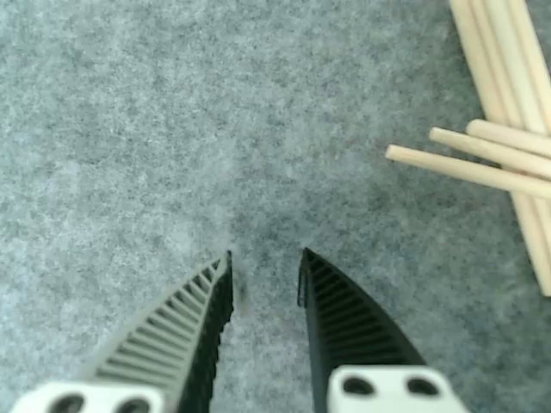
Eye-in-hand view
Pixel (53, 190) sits 149 mm from the camera.
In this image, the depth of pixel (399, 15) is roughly 138 mm.
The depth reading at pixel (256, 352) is 144 mm.
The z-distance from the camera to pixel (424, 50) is 137 mm.
